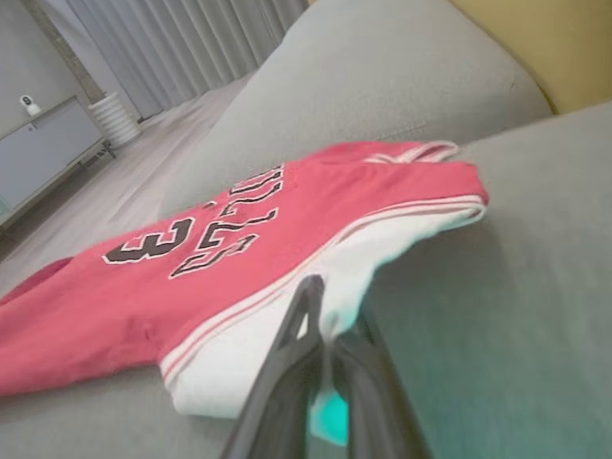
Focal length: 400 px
- dist the garment @ (227, 273) to the spot at (170, 306)? Roughly is fine. Tell me briefly.
- Looks like 3 cm.
- which is nearer, the spot at (170, 306) or the spot at (448, 335)
Tell me briefly.
- The spot at (448, 335) is in front.
- Camera-to-spot at (144, 176) range? Roughly is fine. Tell me briefly.
- 226 cm.
- I want to know how far the garment @ (227, 273) is from the camera. Roughly is fine. Tell me briefly.
- 22 cm or so.
- The spot at (342, 135) or the spot at (416, 217), which one's closer? Tell me briefly.
- Should be the spot at (416, 217).
- Given the spot at (73, 156) and the spot at (397, 230), return the one closer to the camera. Tell me briefly.
- It looks like the spot at (397, 230) is nearer.
